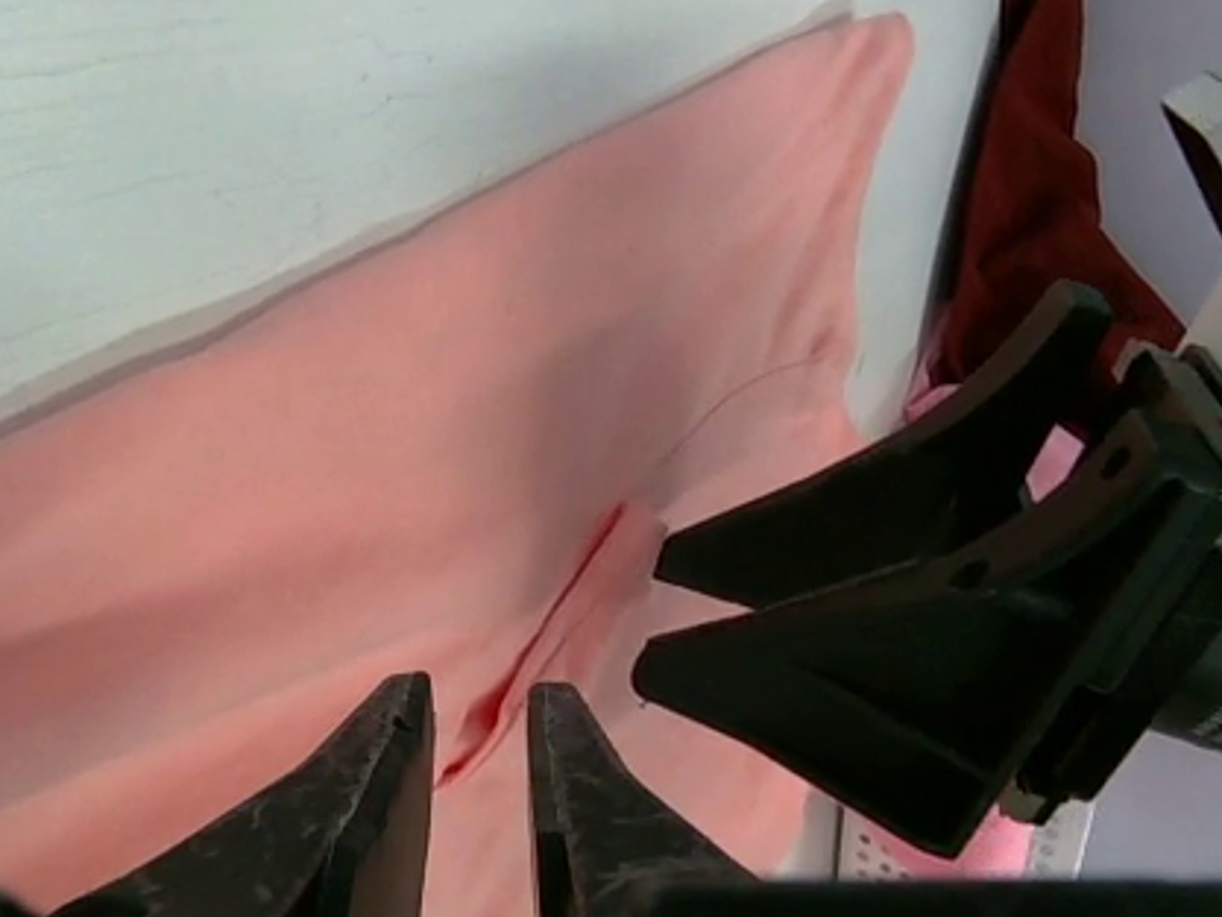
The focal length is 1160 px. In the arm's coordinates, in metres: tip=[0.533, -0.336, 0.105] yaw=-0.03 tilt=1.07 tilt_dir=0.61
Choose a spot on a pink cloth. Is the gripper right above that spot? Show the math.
Pink cloth: at (24, 672)
Going straight down, the gripper lands at: (112, 589)
Offset right in the image ≈ -0.017 m
Offset up in the image ≈ -0.009 m
Image right, in the arm's axes = (cos(yaw), sin(yaw)) = (cos(-0.03), sin(-0.03)) = (1.000, -0.030)
Image up, in the arm's axes = (-sin(yaw), cos(yaw)) = (0.030, 1.000)
Move = offset right × image right + offset up × image up = -0.017 × (1.000, -0.030) + (-0.009) × (0.030, 1.000) = (-0.017, -0.008) m
Target = tip + move = (0.533, -0.336) + (-0.017, -0.008) = (0.516, -0.344) m
Distance to move = √((-0.017)² + (-0.008)²) = 0.019 m
Lined up (within 0.02 m)? 0.019 < 0.02, so yes
